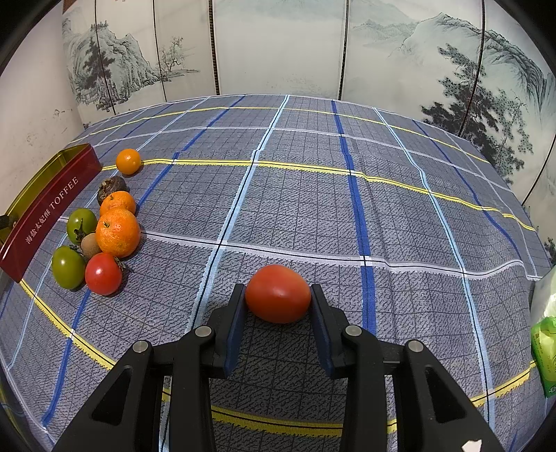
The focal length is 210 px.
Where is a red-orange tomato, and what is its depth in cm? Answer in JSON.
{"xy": [277, 292], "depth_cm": 9.9}
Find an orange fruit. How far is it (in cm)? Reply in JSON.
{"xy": [118, 233], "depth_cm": 12.6}
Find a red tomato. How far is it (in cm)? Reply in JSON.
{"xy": [103, 273], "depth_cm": 10.9}
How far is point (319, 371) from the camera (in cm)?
9.8
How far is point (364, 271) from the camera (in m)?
0.14
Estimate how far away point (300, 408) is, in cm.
8.5
